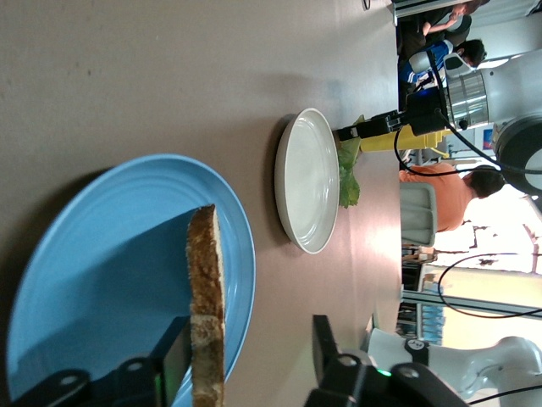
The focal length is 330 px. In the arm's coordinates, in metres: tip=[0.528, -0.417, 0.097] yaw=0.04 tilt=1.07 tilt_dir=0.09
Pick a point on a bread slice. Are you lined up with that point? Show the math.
Bread slice: pixel (204, 250)
Where the gripper would land if lowered vertically: (125, 302)
Offset right in the image ~ -0.011 m (as if seen from straight overhead; perspective puts the point's pixel right of the landing spot)
Offset up in the image ~ 0.041 m
Image right, in the arm's axes = (cos(yaw), sin(yaw)) = (cos(0.04), sin(0.04)) = (0.999, 0.040)
Image up, in the arm's axes = (-sin(yaw), cos(yaw)) = (-0.040, 0.999)
Move = offset right * image right + offset up * image up = -0.011 * (0.999, 0.040) + 0.041 * (-0.040, 0.999) = (-0.013, 0.041) m
Target = tip + move = (0.528, -0.417) + (-0.013, 0.041) = (0.515, -0.376) m
Distance to move = sqrt((-0.013)**2 + 0.041**2) = 0.043 m
Lined up (within 0.02 m)? 0.043 >= 0.02, so no
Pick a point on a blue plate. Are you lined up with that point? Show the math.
Blue plate: pixel (104, 287)
Where the gripper would land if lowered vertically: (125, 302)
Offset right in the image ~ -0.014 m
Offset up in the image ~ 0.014 m
Image right, in the arm's axes = (cos(yaw), sin(yaw)) = (cos(0.04), sin(0.04)) = (0.999, 0.040)
Image up, in the arm's axes = (-sin(yaw), cos(yaw)) = (-0.040, 0.999)
Move = offset right * image right + offset up * image up = -0.014 * (0.999, 0.040) + 0.014 * (-0.040, 0.999) = (-0.015, 0.013) m
Target = tip + move = (0.528, -0.417) + (-0.015, 0.013) = (0.513, -0.404) m
Distance to move = sqrt((-0.015)**2 + 0.013**2) = 0.01985 m
Lined up (within 0.02 m)? 0.01985 < 0.02, so yes
